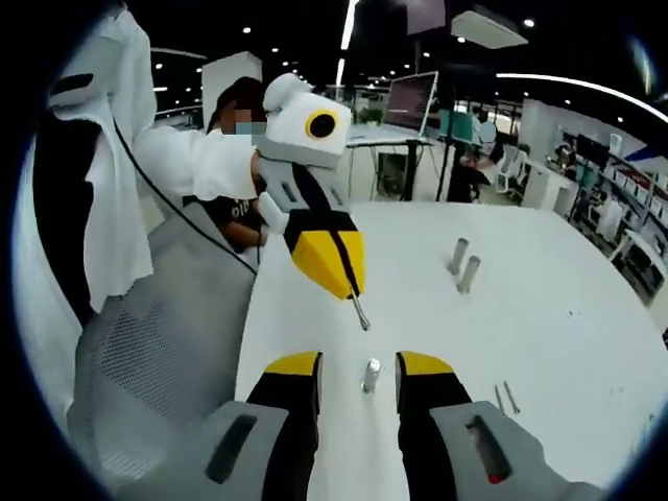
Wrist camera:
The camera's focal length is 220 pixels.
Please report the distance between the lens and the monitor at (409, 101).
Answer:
62.8cm
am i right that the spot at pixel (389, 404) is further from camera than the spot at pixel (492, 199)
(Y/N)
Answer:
N
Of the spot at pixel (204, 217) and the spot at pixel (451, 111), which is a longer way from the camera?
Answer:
the spot at pixel (451, 111)
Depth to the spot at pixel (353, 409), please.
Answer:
19.6cm
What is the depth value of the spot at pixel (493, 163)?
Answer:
187.3cm
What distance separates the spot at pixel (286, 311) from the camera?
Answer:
30.7cm
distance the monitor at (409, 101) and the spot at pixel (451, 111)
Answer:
113.9cm
